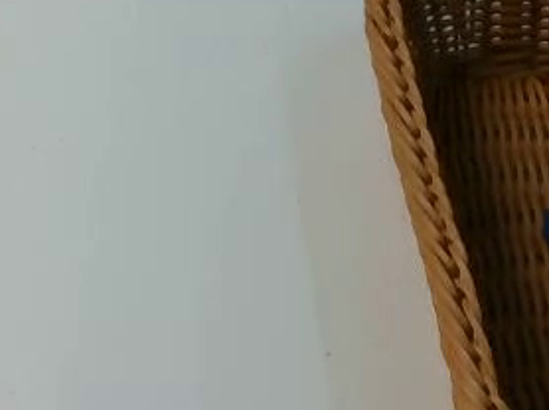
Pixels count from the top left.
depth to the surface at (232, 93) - 59.7 centimeters
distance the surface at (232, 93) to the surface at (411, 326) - 15.9 centimeters
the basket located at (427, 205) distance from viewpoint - 46.6 centimeters
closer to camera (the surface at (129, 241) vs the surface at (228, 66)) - the surface at (129, 241)
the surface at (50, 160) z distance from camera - 55.8 centimeters
